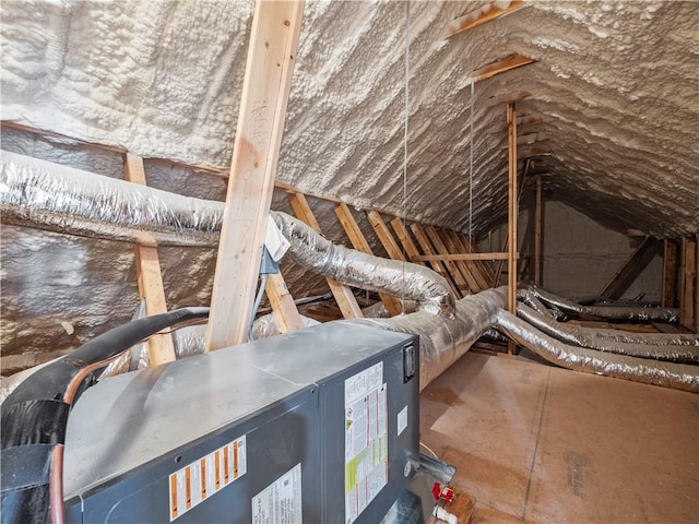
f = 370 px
camera to the silver flexible duct at pixel (x=604, y=343) distance pls
Report lengths in feet. Just the number.
Answer: 9.6
Which has the larger depth value, the wooden rafter at pixel (x=150, y=277) or the insulated flex duct at pixel (x=607, y=309)?
Answer: insulated flex duct
Give the depth of the electrical wire at pixel (x=257, y=305) relative to the camera. Report lengths in feet. Just the number.
Answer: 5.1
